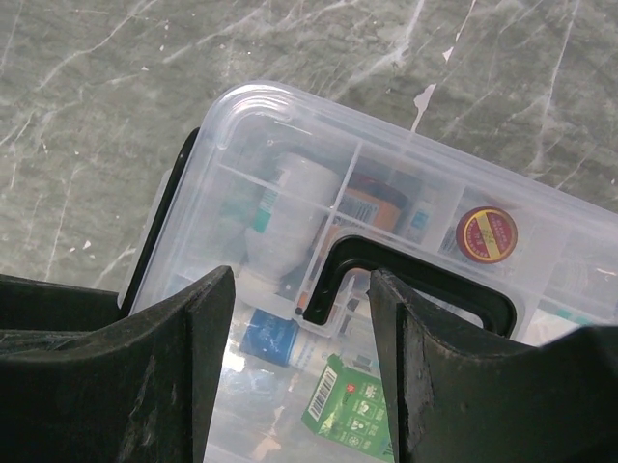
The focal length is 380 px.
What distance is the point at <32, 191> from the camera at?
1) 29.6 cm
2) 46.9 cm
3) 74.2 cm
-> 1
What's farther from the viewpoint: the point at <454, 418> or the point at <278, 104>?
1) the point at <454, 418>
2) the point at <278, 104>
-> 2
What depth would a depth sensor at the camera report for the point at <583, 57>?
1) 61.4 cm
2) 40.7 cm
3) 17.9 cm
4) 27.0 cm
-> 4
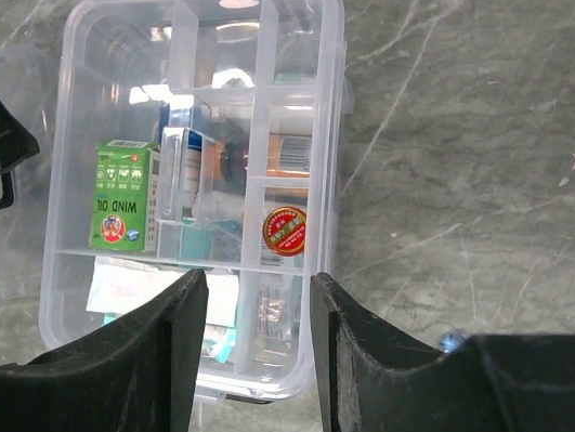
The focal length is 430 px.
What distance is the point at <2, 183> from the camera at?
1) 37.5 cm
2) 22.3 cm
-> 1
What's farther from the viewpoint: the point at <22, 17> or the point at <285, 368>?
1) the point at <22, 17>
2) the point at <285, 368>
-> 1
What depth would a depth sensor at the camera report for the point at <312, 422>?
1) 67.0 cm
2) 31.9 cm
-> 2
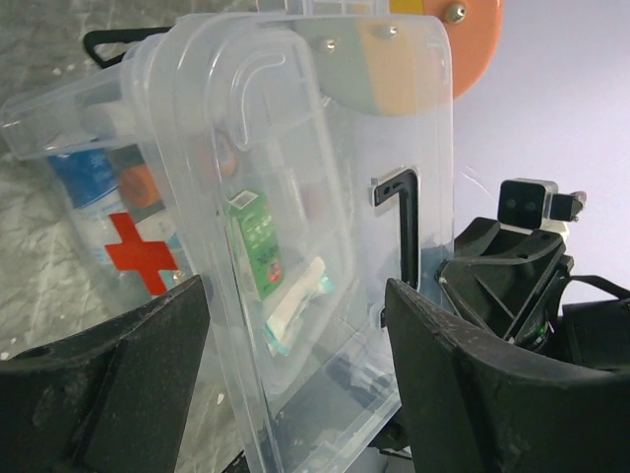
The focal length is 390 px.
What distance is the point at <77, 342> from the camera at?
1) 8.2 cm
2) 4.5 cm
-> 1
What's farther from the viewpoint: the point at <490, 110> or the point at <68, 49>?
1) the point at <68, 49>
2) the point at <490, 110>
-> 2
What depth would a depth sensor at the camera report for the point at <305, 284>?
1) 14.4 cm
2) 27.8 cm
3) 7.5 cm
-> 2
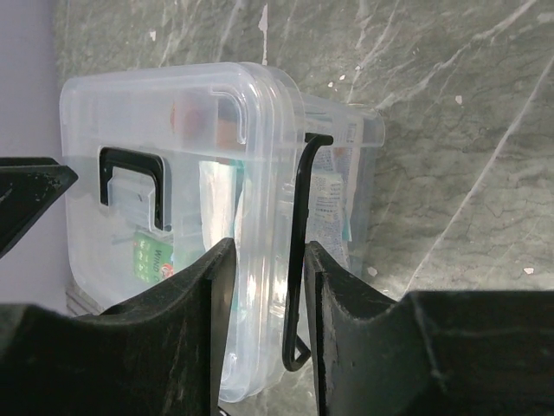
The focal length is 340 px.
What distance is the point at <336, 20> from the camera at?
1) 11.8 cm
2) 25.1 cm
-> 2
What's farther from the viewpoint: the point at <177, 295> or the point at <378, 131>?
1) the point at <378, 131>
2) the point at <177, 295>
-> 1
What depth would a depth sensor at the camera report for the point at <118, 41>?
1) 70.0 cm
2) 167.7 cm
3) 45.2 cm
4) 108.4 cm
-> 3
